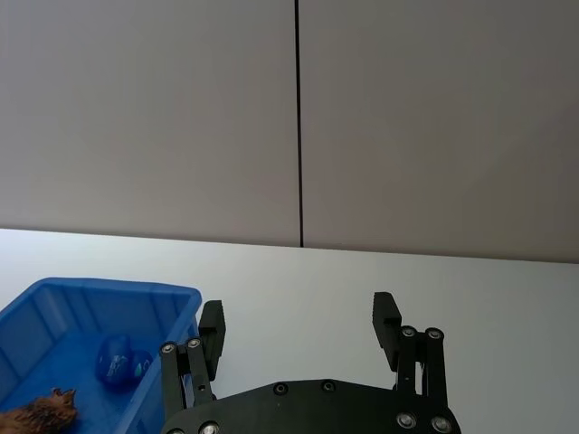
What's the range from the camera to pixel column 155, row 186?
(A) 218.4cm (B) 51.6cm (C) 106.2cm (D) 25.1cm
-> B
Give the 3D distance separating pixel column 339, row 400 and pixel column 402, row 102.
(A) 37.9cm (B) 8.0cm (C) 17.4cm
-> A
Pixel column 468, row 404 is how far from the camera?
(A) 30.3cm (B) 62.6cm
-> A
How far from the camera would you say pixel column 527, row 207 is?
(A) 23.5cm (B) 12.4cm (C) 44.8cm
-> C
What's the distance to pixel column 402, row 102 from the camera position?
(A) 26.1cm (B) 41.3cm
-> B
depth of pixel column 568, row 232
(A) 21.1cm (B) 45.4cm
-> B
Given pixel column 339, row 400 and pixel column 78, row 348, return the one closer to the camera.
(A) pixel column 78, row 348 (B) pixel column 339, row 400
-> B
